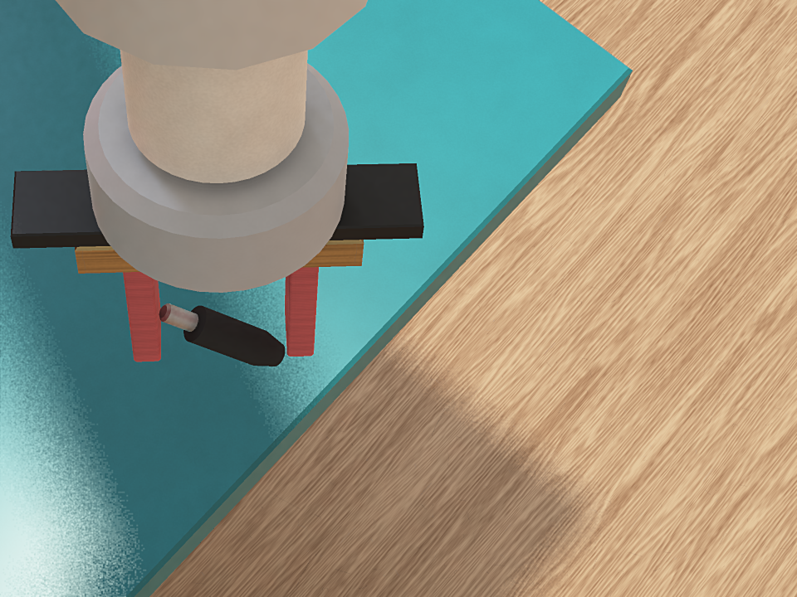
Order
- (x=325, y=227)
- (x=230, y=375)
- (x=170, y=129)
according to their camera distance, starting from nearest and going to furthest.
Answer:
(x=170, y=129) < (x=325, y=227) < (x=230, y=375)

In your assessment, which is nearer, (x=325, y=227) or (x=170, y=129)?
(x=170, y=129)

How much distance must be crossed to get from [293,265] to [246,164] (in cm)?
3.4

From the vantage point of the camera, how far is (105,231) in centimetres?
37.8

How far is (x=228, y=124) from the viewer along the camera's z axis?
34.2 centimetres

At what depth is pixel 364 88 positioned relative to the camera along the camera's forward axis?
71.5 cm

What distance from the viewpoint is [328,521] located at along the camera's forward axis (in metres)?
1.300

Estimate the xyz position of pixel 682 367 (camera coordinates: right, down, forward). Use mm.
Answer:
(256, 63, 1402)

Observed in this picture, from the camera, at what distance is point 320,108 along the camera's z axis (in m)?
0.377

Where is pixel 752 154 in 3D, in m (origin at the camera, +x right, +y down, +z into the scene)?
(0.343, -0.140, 1.507)

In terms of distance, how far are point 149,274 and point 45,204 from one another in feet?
0.121

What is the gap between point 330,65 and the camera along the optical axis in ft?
2.354

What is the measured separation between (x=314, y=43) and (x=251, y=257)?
7.3 centimetres

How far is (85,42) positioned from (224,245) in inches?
14.78

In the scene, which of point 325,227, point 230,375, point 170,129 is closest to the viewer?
point 170,129

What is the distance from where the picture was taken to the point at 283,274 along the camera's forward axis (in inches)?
14.90

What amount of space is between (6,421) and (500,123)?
259mm

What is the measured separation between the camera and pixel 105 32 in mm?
303

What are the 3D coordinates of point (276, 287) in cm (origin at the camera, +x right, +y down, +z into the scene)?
(-5.3, -0.5, 66.7)

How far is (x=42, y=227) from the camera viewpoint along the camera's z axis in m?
0.387

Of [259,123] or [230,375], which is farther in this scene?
[230,375]

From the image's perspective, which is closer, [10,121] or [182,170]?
[182,170]
